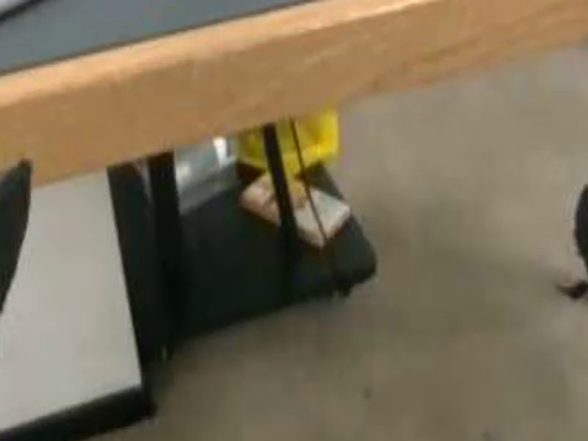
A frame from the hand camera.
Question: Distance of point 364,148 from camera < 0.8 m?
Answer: no

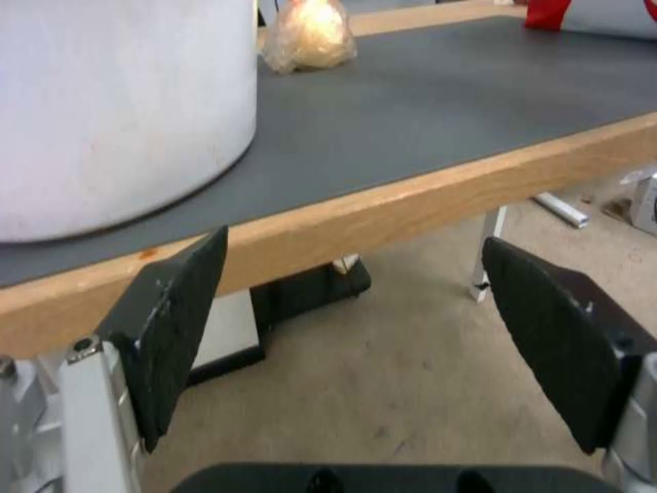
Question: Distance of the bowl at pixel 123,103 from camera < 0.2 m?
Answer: yes

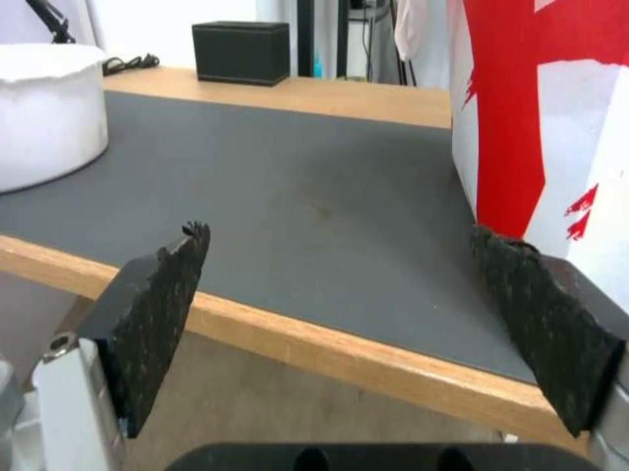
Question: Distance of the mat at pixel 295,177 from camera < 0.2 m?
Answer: no

